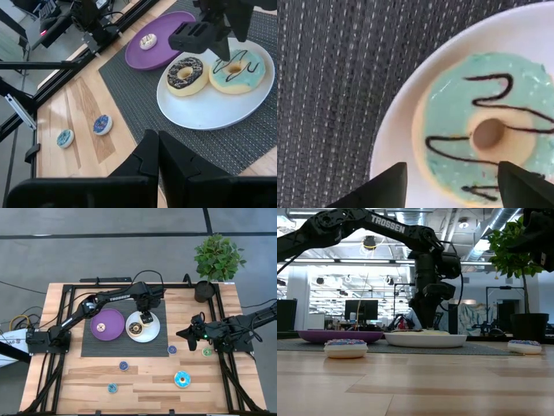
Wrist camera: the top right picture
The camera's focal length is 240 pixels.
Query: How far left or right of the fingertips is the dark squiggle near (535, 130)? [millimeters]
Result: About 39 millimeters right, I think.
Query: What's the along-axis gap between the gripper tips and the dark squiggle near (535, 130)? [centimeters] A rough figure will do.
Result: About 1 centimeter, forward only.
